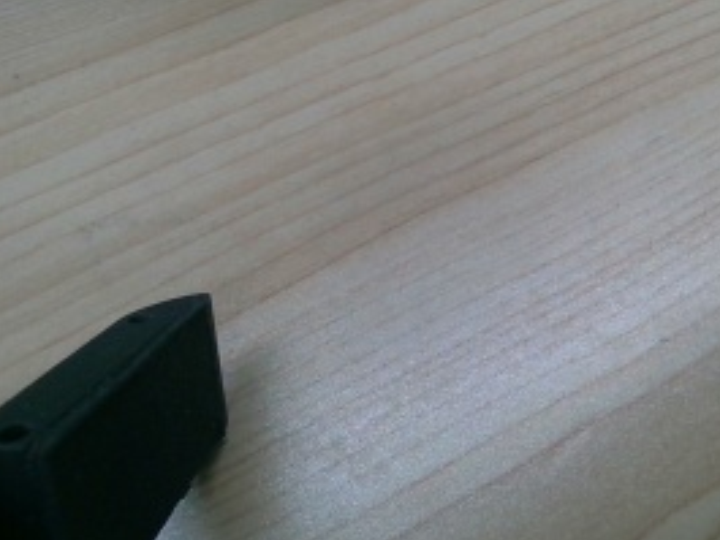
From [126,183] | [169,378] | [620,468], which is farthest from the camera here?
[126,183]

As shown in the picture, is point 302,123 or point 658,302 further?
point 302,123

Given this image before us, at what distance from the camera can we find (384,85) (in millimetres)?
165

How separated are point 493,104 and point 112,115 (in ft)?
0.342

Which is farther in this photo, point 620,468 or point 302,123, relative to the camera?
point 302,123

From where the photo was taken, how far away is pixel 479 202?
0.143 metres

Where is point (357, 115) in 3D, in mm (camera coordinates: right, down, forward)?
(0, -42, 161)

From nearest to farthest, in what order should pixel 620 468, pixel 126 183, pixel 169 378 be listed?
pixel 169 378 < pixel 620 468 < pixel 126 183

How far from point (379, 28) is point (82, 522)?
15.2cm

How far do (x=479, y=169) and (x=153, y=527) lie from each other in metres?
0.107

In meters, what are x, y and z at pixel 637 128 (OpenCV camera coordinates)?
(0.073, -0.038, 0.147)

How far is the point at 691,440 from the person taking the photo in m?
0.110

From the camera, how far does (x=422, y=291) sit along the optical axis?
13.4 cm

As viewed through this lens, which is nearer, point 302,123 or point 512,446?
point 512,446

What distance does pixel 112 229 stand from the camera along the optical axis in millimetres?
154

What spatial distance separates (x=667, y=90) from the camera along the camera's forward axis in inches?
6.00

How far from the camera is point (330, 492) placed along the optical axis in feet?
0.382

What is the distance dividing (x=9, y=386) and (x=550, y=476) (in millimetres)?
116

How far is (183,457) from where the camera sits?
0.086 meters

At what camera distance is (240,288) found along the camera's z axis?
0.462 feet

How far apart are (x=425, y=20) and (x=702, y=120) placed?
0.278 feet

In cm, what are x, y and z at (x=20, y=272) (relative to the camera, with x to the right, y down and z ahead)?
(-8.0, 0.1, 15.1)

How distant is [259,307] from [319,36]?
88 mm
